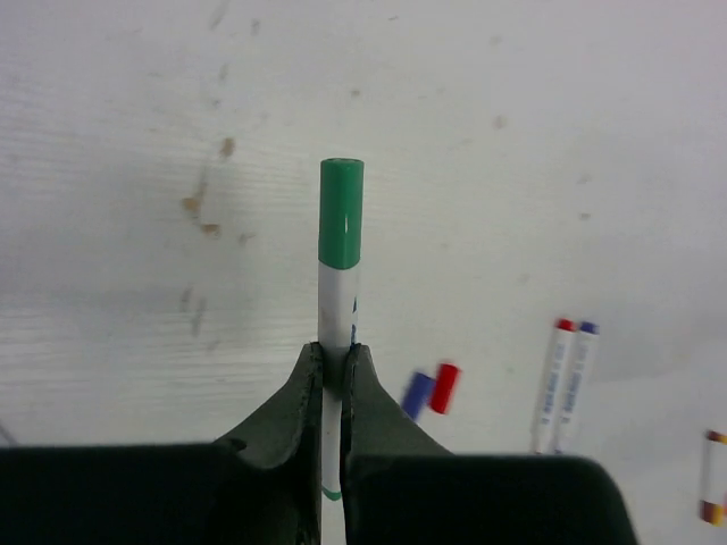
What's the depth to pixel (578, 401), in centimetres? approximately 34.6 cm
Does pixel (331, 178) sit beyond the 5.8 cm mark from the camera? yes
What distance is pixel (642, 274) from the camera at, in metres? approximately 0.367 m
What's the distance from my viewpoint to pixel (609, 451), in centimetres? approximately 40.1 cm
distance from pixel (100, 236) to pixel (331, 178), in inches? approximately 4.6 in
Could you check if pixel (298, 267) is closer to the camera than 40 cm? yes
